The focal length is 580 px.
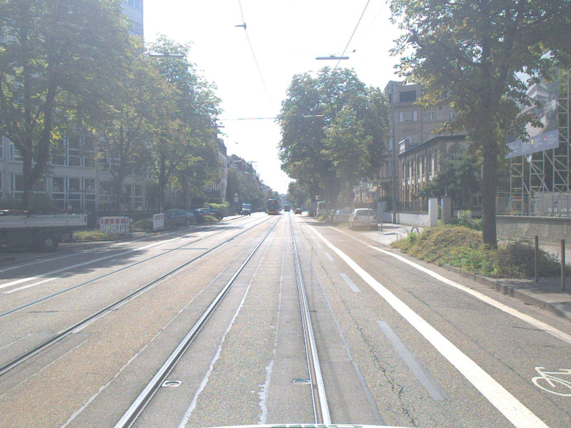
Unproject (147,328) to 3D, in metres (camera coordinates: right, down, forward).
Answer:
(-1.82, 1.43, 7.57)

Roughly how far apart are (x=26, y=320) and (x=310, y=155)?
191ft

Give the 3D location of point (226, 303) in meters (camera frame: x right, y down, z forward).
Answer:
(-0.98, 1.43, 9.65)

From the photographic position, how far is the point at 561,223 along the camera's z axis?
1938 cm

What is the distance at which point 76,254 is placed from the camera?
20776 mm

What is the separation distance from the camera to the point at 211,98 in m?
52.1

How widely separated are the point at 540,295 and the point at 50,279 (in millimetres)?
10295

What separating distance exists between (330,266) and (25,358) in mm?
9722

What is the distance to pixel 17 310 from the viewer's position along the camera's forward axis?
9.17 m

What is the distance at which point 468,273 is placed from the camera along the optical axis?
540 inches

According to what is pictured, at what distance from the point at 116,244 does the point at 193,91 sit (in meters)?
29.2

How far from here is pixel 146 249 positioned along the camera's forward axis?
71.4ft

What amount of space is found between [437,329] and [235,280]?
583cm

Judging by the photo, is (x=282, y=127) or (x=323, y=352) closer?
(x=323, y=352)

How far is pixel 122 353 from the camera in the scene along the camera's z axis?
250 inches

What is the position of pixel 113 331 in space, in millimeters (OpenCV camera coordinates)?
(-2242, 1454, 7512)

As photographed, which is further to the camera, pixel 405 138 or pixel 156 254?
pixel 405 138

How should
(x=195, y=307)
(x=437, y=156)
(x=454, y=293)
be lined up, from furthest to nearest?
1. (x=437, y=156)
2. (x=454, y=293)
3. (x=195, y=307)

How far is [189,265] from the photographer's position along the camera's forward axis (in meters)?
15.7

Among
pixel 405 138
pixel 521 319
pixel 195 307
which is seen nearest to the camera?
pixel 521 319

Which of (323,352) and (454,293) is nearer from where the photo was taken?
(323,352)

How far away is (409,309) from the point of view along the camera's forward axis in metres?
8.93

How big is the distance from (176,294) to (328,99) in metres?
56.8
